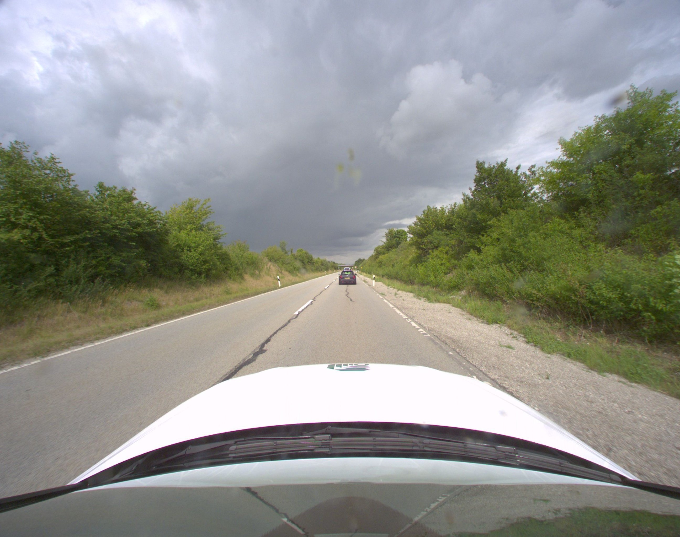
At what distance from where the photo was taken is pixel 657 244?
6.60 m

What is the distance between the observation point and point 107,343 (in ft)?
18.4

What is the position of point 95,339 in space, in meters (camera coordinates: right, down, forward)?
(-5.95, 1.70, 6.07)

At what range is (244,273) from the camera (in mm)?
24895

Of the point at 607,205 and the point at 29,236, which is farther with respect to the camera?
the point at 607,205

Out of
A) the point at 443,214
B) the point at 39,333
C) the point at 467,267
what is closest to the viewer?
the point at 39,333

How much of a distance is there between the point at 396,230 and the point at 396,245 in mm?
2874

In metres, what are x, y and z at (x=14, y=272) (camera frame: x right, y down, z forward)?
(-10.18, 0.16, 7.84)

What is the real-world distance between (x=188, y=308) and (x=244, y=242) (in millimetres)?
25651

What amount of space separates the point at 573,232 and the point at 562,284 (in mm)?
2983

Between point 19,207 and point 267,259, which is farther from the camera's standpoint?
point 267,259

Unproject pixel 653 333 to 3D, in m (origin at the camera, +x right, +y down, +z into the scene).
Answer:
(5.89, 1.26, 4.86)

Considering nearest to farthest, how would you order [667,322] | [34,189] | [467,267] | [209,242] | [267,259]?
[667,322] → [34,189] → [467,267] → [209,242] → [267,259]

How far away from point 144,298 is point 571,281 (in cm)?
1570

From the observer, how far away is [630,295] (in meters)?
5.15

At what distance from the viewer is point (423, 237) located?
24.3 meters

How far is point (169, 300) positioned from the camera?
12.6 m

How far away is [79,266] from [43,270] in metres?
0.95

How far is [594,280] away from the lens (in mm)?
5848

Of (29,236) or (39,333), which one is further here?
(29,236)

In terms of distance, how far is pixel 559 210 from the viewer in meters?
11.5

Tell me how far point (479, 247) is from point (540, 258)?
7017mm

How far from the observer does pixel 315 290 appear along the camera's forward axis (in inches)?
718
